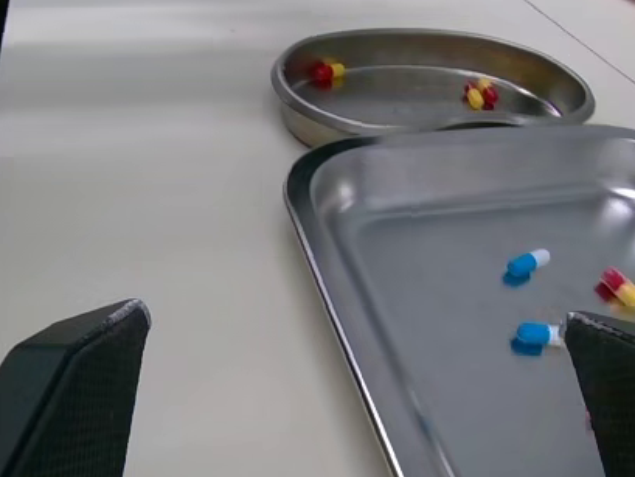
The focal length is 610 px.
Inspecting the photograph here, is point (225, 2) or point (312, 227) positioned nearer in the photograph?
point (312, 227)

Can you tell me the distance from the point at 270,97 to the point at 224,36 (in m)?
0.084

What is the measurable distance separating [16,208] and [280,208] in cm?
11.0

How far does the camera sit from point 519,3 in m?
0.524

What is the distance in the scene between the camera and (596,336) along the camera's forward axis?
9.1 centimetres

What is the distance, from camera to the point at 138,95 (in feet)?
1.092

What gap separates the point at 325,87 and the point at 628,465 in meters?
0.306

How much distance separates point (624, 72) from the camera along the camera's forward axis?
43.2 cm

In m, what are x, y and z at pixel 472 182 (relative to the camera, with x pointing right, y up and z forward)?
(0.072, 0.026, 0.286)

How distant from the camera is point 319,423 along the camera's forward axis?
181 millimetres

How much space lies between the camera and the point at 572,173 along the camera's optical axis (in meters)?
0.299

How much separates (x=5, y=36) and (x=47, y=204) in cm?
19.0

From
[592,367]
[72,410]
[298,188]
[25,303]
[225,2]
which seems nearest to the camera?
[72,410]

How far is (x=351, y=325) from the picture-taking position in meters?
0.190

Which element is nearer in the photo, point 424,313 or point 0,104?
point 424,313

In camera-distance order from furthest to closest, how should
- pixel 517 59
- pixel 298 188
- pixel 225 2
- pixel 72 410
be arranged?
pixel 225 2
pixel 517 59
pixel 298 188
pixel 72 410

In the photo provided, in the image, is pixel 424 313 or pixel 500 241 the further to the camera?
pixel 500 241

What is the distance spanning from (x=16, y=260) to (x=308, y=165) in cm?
12.1

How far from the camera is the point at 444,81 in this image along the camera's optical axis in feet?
1.252

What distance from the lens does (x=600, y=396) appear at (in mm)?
90

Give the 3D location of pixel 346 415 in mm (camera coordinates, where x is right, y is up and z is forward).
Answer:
(9, -55, 185)

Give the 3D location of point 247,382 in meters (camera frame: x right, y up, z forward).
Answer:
(-0.023, -0.047, 0.190)

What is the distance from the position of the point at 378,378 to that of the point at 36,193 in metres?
0.173
